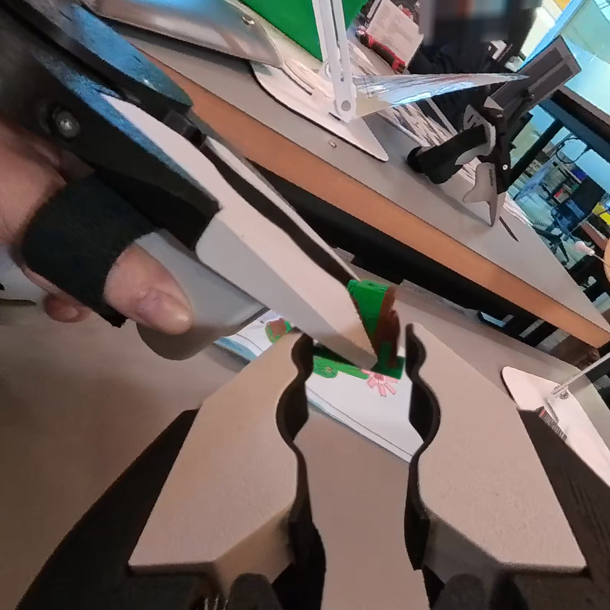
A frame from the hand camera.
Input: Of pixel (324, 117) and pixel (49, 506), which is a longer way from the camera?
A: pixel (49, 506)
B: pixel (324, 117)
Output: B
Input: Can you measure pixel (20, 586) to pixel (432, 237)?
A: 16.2 inches
B: 38.3 inches
C: 10.5 inches
D: 24.9 inches
Output: A
Input: Give me the range from the camera to pixel (423, 173).
A: 21.2 inches
B: 5.9 inches
C: 11.2 inches
Output: A
Input: Depth of pixel (20, 586) from the viewer?
A: 12.6 inches
B: 2.6 inches
C: 5.8 inches
Output: C
Input: what is distance of pixel (431, 311) to the camera
A: 3.8 inches
B: 18.4 inches
C: 1.7 inches
D: 8.4 inches
Output: B
Input: Report the depth value at pixel (472, 357).
A: 8.8 inches
B: 17.4 inches
Output: B
Input: How far is it from pixel (49, 506) over to pixel (472, 357)?
A: 6.1 inches
B: 3.8 inches
C: 15.8 inches
D: 9.8 inches
Output: C
Input: How far does the camera sit from pixel (432, 237)?
A: 17.1 inches
B: 6.3 inches
C: 10.3 inches
Output: A
